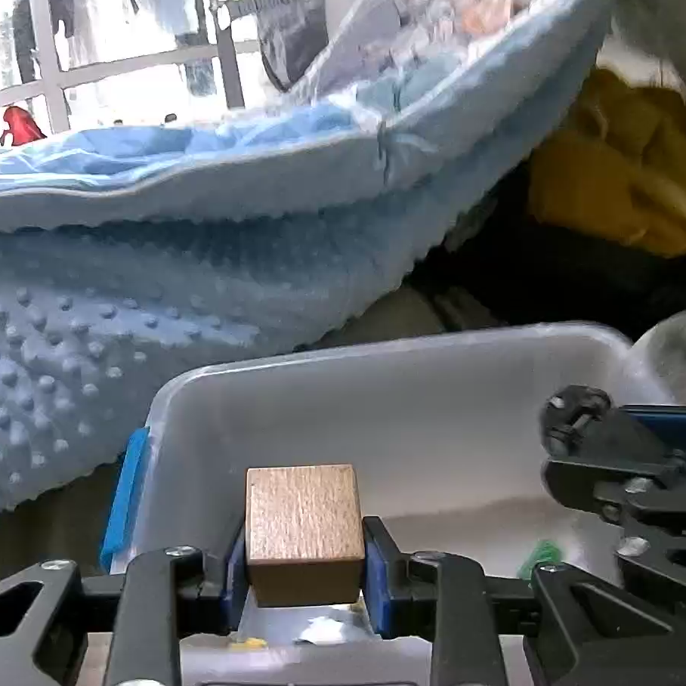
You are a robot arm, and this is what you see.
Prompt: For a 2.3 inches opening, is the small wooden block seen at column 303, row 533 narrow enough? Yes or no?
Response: yes

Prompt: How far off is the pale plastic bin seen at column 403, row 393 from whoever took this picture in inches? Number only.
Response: 13.0

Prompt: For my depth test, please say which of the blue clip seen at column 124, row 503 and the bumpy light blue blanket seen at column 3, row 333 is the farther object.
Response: bumpy light blue blanket

